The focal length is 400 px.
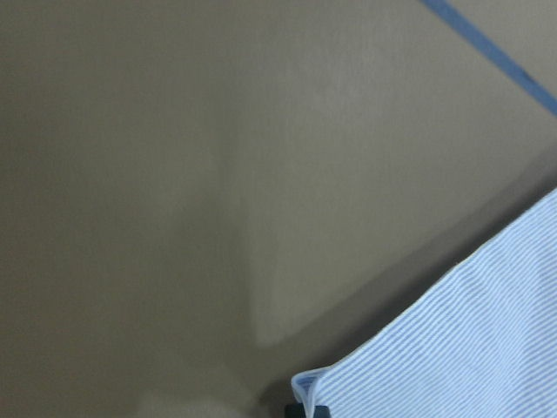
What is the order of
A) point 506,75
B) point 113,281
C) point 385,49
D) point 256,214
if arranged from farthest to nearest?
point 506,75
point 385,49
point 256,214
point 113,281

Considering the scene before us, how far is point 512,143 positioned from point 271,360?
0.174m

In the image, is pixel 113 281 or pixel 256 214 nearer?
pixel 113 281

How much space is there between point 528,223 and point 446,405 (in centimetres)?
10.7

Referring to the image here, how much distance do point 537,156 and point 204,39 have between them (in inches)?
7.72

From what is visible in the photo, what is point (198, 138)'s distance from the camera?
0.150m

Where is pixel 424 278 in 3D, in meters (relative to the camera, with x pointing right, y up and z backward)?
(0.071, -0.032, -0.197)

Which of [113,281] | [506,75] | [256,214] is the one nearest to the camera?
[113,281]

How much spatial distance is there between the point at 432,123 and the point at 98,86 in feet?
0.487

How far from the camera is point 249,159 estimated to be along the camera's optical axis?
0.520 feet

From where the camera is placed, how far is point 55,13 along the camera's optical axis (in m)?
0.130

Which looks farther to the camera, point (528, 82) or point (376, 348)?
point (528, 82)

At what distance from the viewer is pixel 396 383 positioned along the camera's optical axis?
0.181 meters

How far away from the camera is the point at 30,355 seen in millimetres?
128

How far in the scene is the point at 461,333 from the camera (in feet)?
0.650

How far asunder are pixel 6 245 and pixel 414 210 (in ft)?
0.538

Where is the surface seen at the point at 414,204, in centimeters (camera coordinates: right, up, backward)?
(6.4, 0.3, -19.2)

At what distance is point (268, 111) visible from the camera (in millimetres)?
162

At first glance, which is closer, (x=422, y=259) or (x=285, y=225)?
(x=285, y=225)

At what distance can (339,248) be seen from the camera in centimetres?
17.6

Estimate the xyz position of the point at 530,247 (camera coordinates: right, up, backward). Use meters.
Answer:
(0.138, -0.020, -0.222)

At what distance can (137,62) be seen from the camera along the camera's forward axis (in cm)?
14.1

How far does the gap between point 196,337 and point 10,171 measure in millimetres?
83
